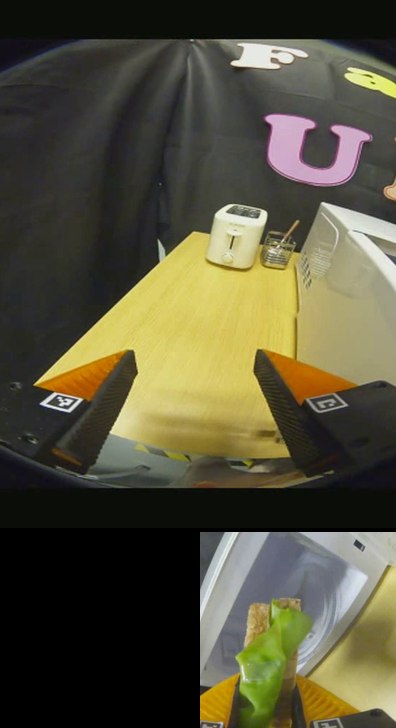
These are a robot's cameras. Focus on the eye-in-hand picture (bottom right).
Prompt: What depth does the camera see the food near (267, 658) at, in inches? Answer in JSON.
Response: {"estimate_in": 3.9}

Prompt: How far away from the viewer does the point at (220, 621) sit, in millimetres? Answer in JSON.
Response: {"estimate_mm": 194}

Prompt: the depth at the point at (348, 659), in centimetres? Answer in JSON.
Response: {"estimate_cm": 31.7}

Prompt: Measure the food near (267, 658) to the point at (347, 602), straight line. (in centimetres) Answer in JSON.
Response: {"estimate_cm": 23.0}

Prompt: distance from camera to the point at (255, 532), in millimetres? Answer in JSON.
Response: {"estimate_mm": 147}

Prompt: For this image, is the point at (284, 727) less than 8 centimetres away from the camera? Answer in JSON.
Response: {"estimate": false}

